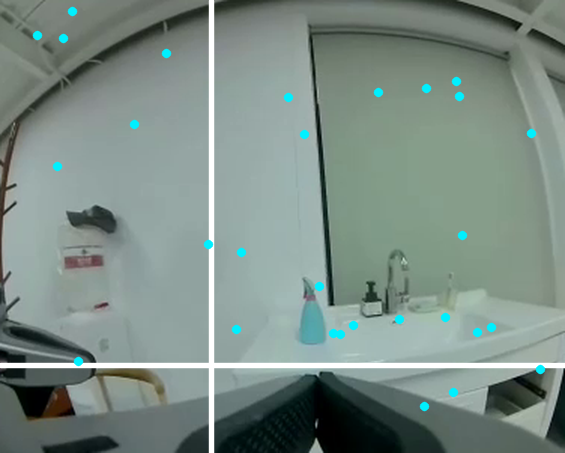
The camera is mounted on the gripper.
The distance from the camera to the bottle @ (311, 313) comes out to 25.4 inches.
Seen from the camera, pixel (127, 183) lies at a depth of 47.3 inches.
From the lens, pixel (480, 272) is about 37.1 inches away.
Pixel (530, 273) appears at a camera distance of 34.6 inches.
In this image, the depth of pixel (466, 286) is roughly 37.0 inches.
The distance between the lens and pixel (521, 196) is 38.6 inches.
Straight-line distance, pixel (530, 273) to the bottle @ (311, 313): 57.3 inches.
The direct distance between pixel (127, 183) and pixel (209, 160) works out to 20.5 inches.
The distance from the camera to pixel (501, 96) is 44.6 inches.
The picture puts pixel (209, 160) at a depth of 44.5 inches.
